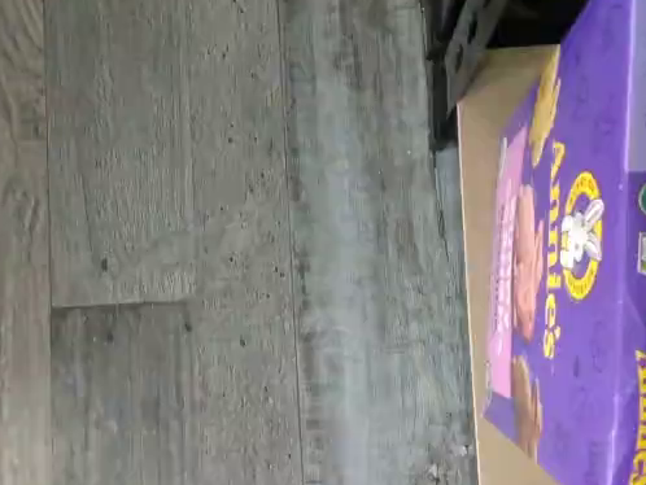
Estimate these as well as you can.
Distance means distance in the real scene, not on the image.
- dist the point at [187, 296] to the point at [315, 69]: 157 mm.
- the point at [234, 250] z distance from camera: 461 mm.
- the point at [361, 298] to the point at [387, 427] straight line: 75 mm.
